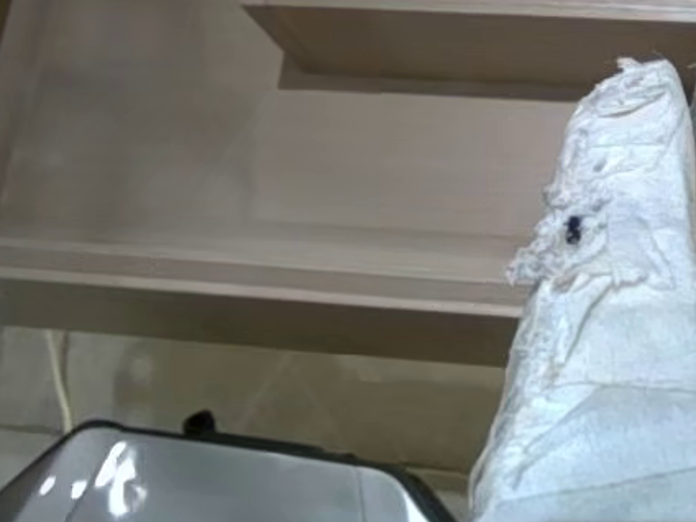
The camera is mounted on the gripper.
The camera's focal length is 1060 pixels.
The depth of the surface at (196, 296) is 0.553 meters.
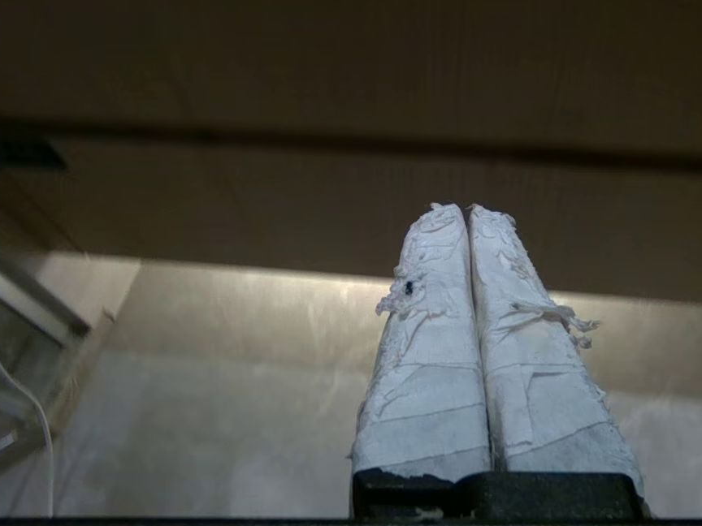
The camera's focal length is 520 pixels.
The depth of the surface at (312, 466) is 0.803 meters.
